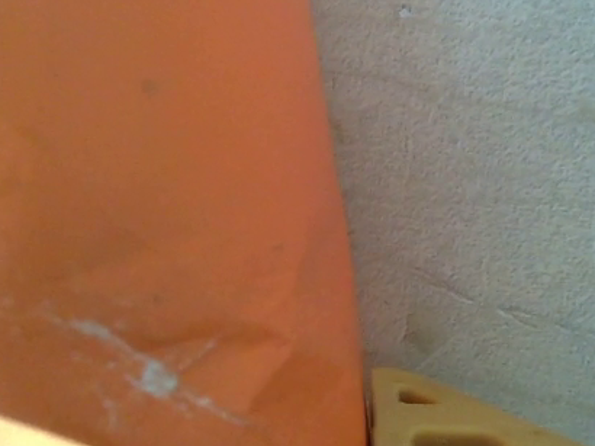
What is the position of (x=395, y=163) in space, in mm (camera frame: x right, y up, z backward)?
(15, 9, -88)

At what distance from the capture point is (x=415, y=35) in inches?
3.22

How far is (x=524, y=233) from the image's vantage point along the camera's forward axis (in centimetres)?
8.2

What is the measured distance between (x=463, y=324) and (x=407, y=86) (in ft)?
0.126

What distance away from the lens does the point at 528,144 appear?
0.079m

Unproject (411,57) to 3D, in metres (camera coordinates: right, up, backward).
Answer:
(0.017, 0.025, -0.083)

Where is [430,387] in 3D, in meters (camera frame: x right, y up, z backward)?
(0.020, -0.024, -0.084)

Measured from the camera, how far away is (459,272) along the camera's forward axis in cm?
8.8

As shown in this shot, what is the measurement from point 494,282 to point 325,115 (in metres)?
0.037

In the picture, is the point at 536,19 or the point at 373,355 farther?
the point at 373,355

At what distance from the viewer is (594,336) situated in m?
0.081

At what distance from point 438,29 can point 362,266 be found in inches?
1.56

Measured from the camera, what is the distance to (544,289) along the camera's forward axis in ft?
0.271

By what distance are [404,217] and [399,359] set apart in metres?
0.025

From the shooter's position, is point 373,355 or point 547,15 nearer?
point 547,15

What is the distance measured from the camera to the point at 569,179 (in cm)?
7.7

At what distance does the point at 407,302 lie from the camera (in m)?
0.093

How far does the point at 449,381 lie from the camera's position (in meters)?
0.093
